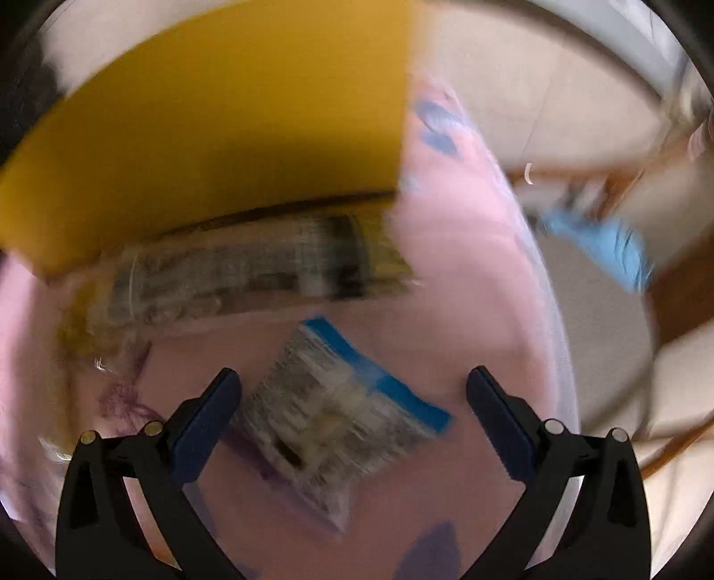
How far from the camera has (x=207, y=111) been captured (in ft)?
0.227

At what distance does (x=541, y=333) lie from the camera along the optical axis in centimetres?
12.3

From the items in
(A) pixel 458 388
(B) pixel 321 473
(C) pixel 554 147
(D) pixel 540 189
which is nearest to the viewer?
(B) pixel 321 473

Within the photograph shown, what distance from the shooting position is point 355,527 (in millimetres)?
88

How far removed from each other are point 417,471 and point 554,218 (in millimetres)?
623

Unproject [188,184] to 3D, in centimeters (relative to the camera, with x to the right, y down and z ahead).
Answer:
(-7.2, -4.7, 9.8)

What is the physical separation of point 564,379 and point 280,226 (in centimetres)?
17.1

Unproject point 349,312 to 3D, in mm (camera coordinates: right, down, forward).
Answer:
(-2, 10, 132)

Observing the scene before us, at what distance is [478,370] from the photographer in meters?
0.101

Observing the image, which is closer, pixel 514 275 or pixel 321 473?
pixel 321 473

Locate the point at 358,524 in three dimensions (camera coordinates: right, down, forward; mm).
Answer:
(2, 103, 90)

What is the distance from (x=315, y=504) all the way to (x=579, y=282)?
55.6 centimetres

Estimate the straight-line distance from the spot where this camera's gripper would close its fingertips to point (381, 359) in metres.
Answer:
0.015

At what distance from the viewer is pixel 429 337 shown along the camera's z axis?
4.95 inches

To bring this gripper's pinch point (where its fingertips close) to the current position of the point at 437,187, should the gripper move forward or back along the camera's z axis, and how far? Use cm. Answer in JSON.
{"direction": "forward", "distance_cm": 3.5}

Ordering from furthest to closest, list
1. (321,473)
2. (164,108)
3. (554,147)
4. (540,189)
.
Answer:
(540,189)
(554,147)
(321,473)
(164,108)

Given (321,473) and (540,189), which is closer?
(321,473)

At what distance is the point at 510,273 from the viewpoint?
13.7cm

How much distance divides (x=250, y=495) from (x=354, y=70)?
6.96 inches

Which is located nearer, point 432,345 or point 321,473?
point 321,473

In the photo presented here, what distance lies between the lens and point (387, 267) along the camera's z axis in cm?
12.1

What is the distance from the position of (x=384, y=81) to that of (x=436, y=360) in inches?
4.59

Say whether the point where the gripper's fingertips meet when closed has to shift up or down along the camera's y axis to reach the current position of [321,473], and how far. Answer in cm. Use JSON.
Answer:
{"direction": "down", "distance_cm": 3.8}

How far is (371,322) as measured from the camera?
0.130m

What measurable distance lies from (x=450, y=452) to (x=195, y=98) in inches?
6.76

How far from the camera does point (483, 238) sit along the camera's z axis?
147 mm

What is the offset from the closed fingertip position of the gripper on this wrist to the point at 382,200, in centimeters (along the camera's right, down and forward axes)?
(1.4, -8.6, 1.2)
